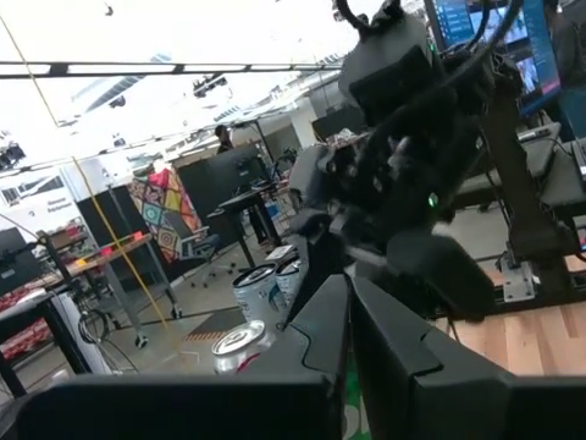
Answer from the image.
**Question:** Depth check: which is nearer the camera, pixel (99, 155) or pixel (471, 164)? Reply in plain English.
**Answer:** Pixel (471, 164).

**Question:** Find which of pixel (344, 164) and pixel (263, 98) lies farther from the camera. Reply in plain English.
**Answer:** Pixel (263, 98) is more distant.

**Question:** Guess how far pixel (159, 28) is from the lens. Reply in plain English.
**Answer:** About 3.97 meters.

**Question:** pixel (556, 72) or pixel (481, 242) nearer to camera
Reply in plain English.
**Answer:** Pixel (556, 72) is closest.

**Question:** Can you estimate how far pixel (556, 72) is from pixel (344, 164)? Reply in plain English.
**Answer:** Estimated: 1.49 meters.

